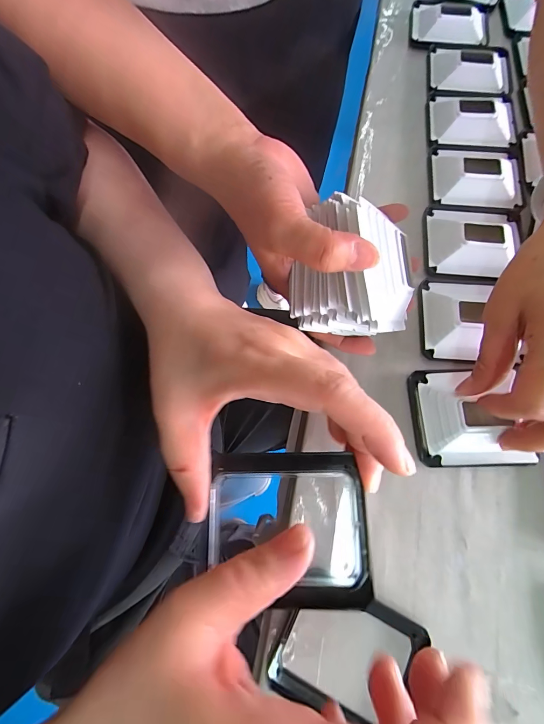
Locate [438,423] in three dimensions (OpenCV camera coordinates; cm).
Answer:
(11.6, 4.3, 23.5)

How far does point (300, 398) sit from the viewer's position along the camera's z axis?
0.13 m

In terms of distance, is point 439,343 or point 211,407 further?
point 439,343

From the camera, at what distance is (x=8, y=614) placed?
0.453 feet

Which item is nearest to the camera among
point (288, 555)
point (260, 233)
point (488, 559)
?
point (288, 555)

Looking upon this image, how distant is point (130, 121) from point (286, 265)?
0.425 feet

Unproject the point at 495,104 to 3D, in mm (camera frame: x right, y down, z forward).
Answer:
(219, -253, 331)

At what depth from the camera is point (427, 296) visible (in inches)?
10.66

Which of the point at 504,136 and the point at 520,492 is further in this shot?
the point at 504,136

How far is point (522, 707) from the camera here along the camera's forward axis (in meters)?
0.19

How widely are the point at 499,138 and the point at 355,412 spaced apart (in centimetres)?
34.7

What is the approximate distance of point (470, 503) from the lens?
22.6 cm

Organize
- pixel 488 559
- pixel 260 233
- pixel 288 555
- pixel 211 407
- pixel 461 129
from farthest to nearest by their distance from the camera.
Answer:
1. pixel 461 129
2. pixel 488 559
3. pixel 260 233
4. pixel 211 407
5. pixel 288 555

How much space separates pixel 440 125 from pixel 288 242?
265mm

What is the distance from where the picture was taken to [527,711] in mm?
193

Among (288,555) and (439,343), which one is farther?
(439,343)

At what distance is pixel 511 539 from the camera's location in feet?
0.72

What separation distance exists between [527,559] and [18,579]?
283mm

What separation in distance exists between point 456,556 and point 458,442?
0.236 ft

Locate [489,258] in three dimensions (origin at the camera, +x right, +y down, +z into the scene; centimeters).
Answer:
(17.8, -8.5, 27.5)

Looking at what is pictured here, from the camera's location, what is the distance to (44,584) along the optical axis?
151mm

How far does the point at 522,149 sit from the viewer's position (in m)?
0.32

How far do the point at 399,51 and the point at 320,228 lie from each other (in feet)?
1.20
